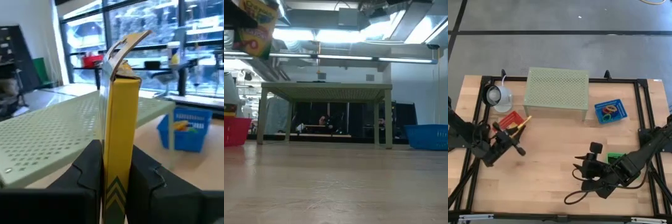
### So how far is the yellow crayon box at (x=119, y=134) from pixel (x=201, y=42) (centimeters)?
331.3 centimeters.

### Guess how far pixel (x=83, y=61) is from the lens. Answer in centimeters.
285.9 centimeters.

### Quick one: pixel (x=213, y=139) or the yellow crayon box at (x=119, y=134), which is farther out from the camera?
Pixel (x=213, y=139).

